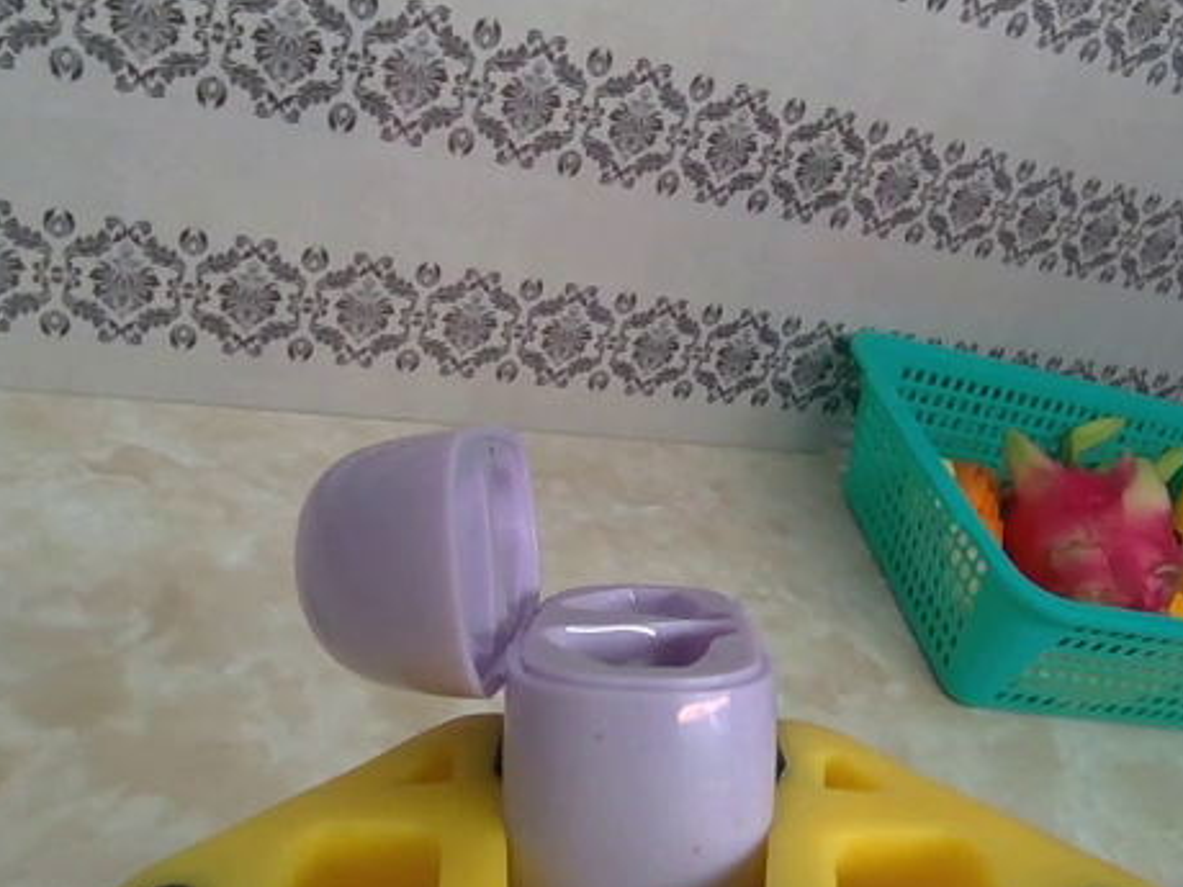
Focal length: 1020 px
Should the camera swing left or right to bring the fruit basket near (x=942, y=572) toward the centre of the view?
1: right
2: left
1
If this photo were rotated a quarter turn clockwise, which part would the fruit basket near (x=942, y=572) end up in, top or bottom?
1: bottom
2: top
1
